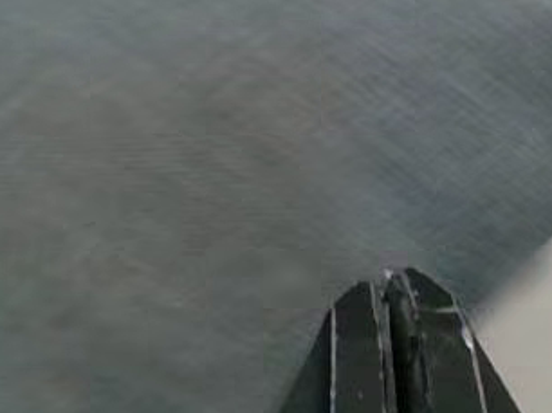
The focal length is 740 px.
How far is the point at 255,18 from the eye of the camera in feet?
0.443

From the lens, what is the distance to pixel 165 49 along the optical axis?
0.135m

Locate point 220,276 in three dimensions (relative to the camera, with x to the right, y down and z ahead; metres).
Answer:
(-0.009, 0.011, 0.118)

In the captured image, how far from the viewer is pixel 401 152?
125 millimetres

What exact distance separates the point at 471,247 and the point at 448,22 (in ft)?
0.134

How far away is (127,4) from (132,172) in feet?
0.120

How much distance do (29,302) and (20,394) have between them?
15 millimetres

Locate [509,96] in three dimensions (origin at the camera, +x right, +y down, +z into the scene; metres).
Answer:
(0.041, -0.019, 0.127)

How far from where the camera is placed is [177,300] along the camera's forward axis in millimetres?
118

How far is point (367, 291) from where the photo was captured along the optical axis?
9.7cm

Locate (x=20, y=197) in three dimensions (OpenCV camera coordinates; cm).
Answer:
(-4.4, -0.1, 12.9)

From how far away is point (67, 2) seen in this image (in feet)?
0.477

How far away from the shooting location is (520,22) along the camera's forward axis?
0.423 feet

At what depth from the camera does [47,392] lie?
0.118 m

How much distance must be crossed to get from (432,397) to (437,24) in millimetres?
77

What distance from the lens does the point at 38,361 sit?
0.393 feet

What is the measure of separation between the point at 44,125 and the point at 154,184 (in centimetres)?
2.5
